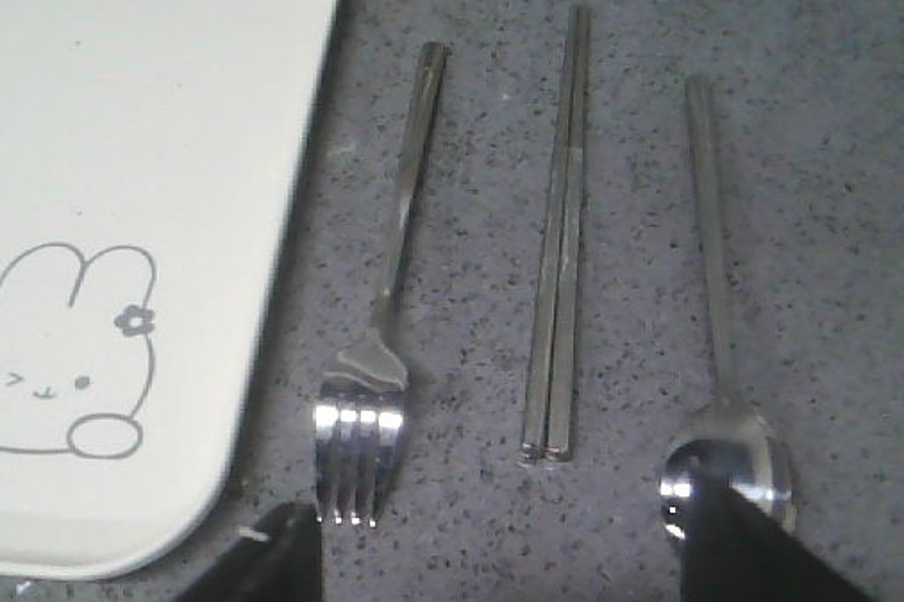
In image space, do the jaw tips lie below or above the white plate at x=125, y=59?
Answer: below
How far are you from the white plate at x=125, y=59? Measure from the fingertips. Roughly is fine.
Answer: ~28 centimeters
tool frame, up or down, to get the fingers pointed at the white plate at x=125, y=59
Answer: up
